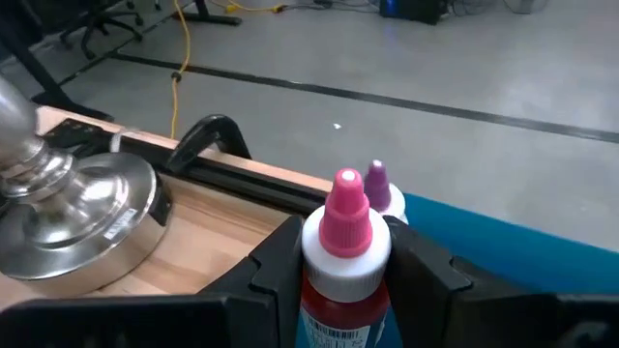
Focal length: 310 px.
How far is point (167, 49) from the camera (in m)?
2.479
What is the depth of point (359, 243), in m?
0.082
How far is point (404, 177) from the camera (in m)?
1.351
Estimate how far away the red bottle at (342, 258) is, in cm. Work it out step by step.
Real span ≈ 2.2 cm
Endpoints: (304, 258), (386, 259)
Span in pixels = √((386 − 304)² + (259 − 258)²) = 82 px
Depth = focal length × real span ÷ span in pixels = 310 × 2.2 ÷ 82 = 8.3 cm
